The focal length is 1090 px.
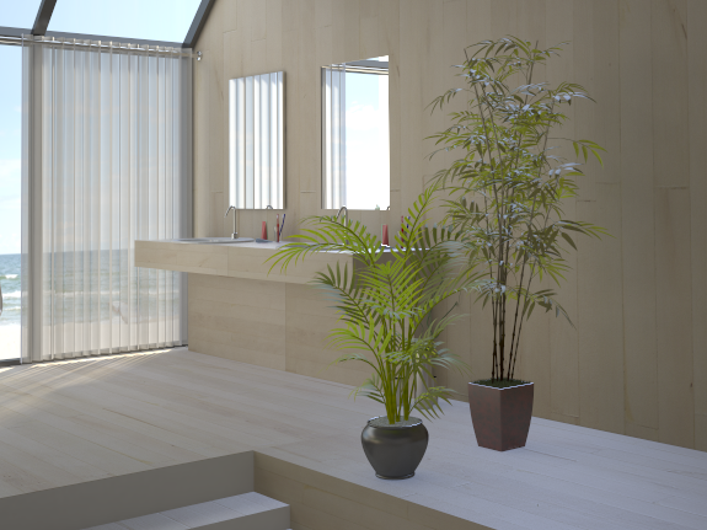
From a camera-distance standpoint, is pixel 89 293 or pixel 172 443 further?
pixel 89 293

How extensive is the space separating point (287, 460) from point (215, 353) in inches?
116

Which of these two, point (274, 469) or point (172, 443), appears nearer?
point (274, 469)

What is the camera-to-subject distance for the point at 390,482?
4.16 metres

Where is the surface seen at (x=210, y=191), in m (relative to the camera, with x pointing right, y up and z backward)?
(-0.99, 0.52, -7.64)

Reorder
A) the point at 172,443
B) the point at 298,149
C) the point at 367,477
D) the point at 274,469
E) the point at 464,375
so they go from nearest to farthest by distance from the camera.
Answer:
the point at 367,477 → the point at 274,469 → the point at 172,443 → the point at 464,375 → the point at 298,149

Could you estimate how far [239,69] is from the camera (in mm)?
7284

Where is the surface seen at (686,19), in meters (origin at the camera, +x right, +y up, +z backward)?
(1.40, 1.03, -4.42)

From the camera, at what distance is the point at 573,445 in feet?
15.3

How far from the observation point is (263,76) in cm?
700

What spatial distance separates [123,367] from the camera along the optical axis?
7.04 meters

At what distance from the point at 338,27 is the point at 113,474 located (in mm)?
3077

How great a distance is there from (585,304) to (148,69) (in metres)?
3.81

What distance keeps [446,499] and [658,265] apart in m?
1.46

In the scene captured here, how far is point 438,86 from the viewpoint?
18.7 ft

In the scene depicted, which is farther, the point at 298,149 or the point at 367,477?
the point at 298,149

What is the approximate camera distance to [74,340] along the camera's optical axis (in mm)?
7255

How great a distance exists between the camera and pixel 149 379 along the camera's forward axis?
6561 mm

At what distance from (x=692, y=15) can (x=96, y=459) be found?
3.08 m

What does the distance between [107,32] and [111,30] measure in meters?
0.07

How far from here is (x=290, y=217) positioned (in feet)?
22.5

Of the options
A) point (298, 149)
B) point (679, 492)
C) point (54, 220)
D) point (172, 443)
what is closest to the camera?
point (679, 492)

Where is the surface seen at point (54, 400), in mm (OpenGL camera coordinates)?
(-1567, -701, -5969)
